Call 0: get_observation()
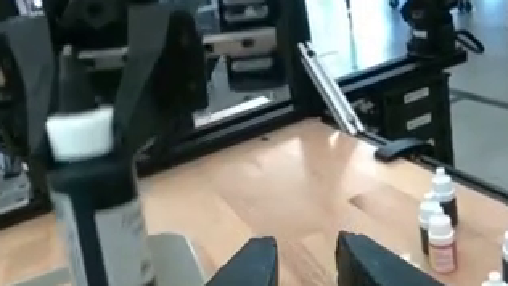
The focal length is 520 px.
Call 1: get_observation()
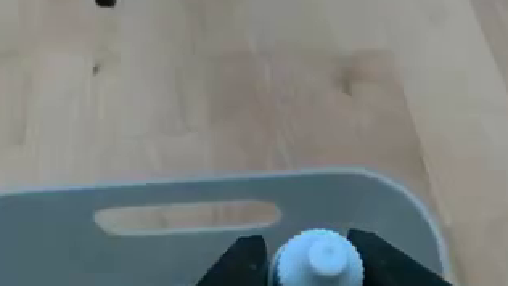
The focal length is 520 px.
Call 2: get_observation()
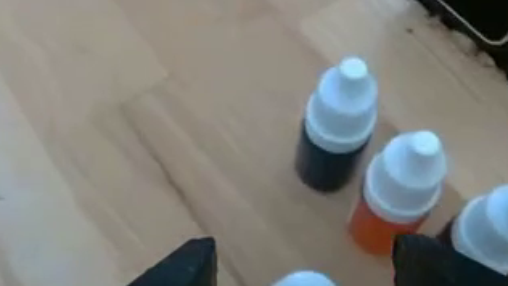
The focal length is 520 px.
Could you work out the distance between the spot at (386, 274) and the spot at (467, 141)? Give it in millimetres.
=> approximately 51 millimetres
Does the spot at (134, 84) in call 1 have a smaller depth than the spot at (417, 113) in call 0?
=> yes
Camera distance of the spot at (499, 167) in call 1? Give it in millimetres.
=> approximately 211 millimetres
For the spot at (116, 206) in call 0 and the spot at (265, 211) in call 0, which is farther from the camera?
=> the spot at (265, 211) in call 0
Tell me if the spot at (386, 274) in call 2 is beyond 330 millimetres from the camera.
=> no
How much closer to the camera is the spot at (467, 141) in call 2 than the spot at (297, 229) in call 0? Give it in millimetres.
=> 307 millimetres
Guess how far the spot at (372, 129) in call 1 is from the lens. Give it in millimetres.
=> approximately 227 millimetres
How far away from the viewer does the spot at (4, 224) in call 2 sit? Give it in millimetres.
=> approximately 148 millimetres
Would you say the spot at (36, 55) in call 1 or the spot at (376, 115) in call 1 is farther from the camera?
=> the spot at (36, 55) in call 1
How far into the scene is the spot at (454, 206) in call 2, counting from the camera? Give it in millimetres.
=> approximately 152 millimetres
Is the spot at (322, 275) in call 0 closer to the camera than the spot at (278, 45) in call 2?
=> no
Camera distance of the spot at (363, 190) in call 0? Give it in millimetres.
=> approximately 506 millimetres
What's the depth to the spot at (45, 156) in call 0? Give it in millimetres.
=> approximately 197 millimetres
